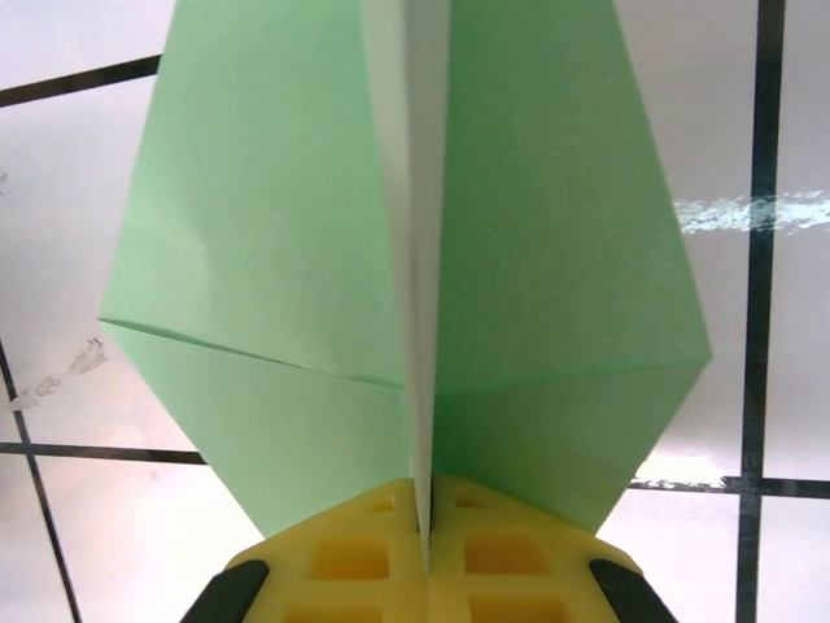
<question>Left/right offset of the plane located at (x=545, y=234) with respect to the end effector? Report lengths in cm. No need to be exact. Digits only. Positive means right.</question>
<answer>2</answer>
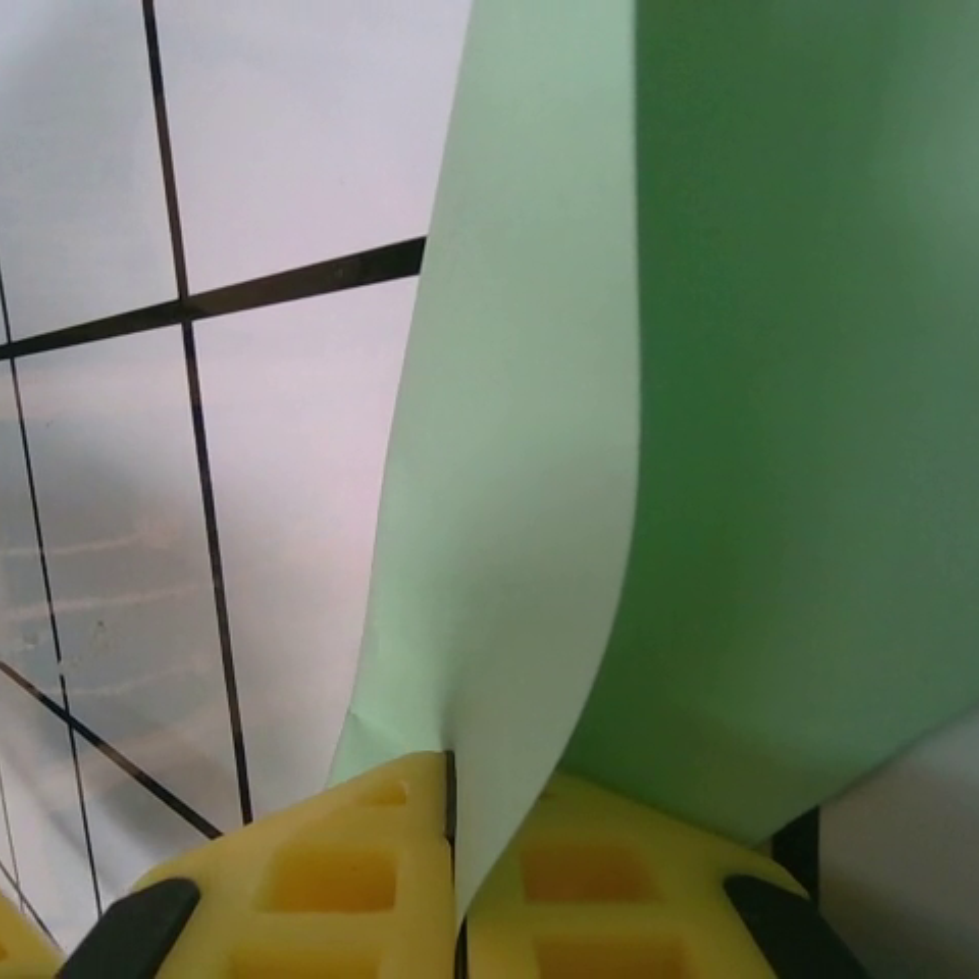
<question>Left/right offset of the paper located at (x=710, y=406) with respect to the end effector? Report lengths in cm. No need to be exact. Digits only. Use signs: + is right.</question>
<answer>2</answer>
